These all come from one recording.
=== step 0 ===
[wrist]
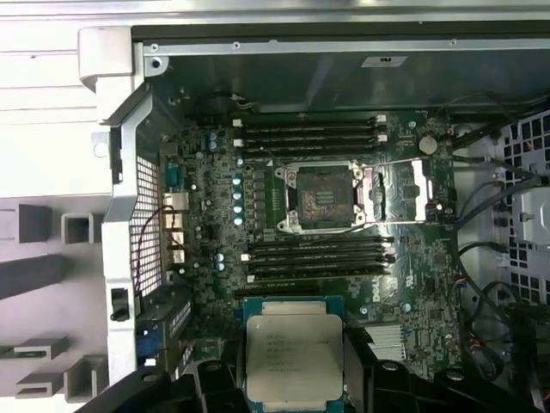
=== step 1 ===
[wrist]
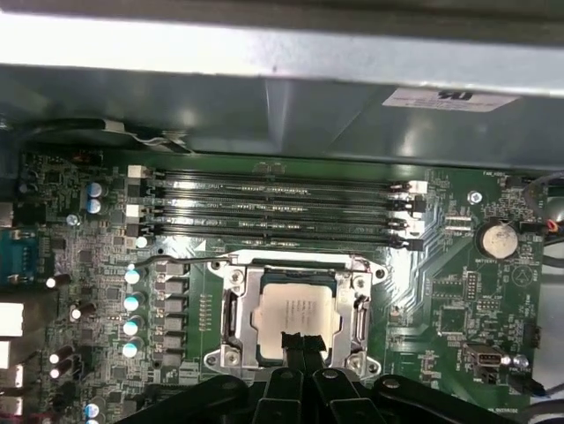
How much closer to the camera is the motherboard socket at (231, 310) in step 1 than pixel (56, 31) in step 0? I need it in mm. 171
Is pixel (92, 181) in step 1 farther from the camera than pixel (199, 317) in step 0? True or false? False.
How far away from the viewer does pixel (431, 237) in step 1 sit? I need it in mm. 203
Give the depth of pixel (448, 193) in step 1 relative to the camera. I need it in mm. 202
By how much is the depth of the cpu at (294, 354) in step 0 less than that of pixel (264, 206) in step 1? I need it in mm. 55
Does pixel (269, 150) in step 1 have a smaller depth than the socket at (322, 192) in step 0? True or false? True.
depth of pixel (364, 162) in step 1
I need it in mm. 198
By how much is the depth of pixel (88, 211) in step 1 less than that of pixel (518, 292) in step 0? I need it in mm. 165
